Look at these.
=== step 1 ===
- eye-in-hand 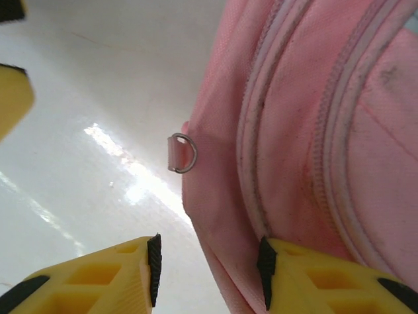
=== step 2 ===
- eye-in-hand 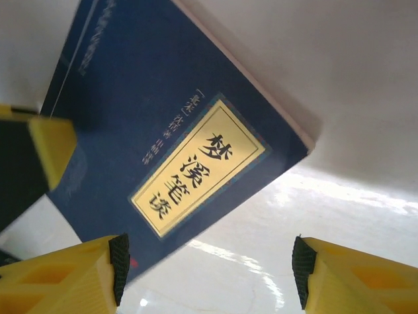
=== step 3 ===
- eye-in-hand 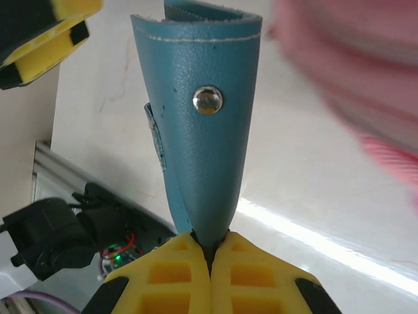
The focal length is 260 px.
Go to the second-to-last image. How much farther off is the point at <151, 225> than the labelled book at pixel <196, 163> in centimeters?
3 cm
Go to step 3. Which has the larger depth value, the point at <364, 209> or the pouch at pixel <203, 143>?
The point at <364, 209>
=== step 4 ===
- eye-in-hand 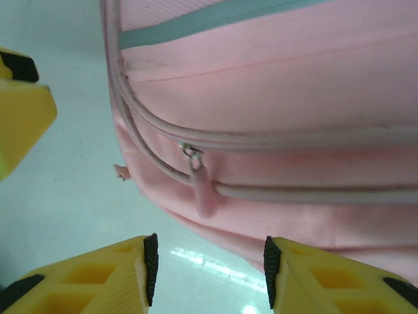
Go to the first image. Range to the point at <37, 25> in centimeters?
14 cm
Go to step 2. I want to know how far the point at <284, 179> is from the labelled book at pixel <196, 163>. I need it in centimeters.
5 cm
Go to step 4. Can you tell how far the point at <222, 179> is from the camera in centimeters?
13 cm
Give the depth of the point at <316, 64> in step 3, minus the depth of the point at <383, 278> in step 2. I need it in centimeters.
11 cm
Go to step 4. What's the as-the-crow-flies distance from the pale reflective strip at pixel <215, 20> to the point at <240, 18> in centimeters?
1 cm
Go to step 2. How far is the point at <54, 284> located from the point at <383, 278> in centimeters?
8 cm
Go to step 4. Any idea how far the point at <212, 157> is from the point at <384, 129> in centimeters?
7 cm
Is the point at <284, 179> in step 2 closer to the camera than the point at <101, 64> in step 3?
Yes
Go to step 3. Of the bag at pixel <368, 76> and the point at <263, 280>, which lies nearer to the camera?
The point at <263, 280>
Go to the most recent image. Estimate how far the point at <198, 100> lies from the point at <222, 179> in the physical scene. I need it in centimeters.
4 cm
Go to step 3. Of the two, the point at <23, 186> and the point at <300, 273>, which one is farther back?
The point at <23, 186>
